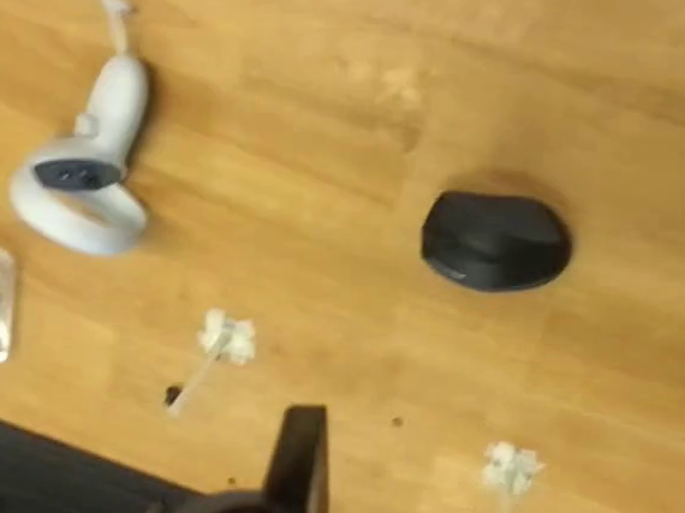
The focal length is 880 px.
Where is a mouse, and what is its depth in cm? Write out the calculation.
Position in the image: (493, 236)
Edge pixels: (422, 236), (571, 250)
Size in the image = sqrt((571 - 422)**2 + (250 - 236)**2) = 150 px
Physical size ~ 10.3 cm
Depth = focal length * physical size / size in the image = 880 * 10.3 / 150 = 60.4 cm
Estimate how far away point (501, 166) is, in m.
0.609
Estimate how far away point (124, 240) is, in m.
0.626
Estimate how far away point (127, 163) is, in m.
0.665
